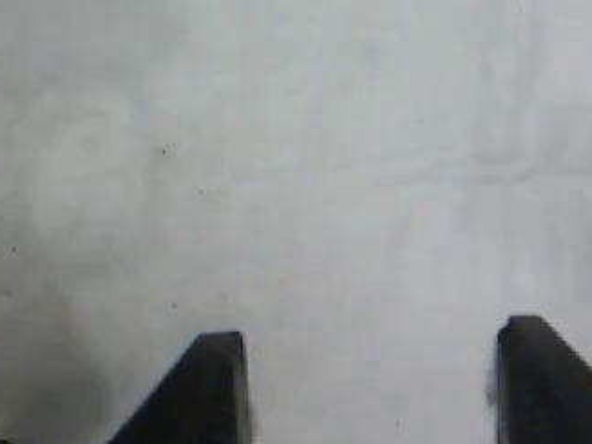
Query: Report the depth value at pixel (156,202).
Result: Roughly 27.0 centimeters from the viewpoint.
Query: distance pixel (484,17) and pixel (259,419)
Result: 12.9 centimeters
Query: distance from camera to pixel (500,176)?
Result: I'd estimate 24.2 centimeters.
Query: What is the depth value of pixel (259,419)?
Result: I'd estimate 25.3 centimeters.
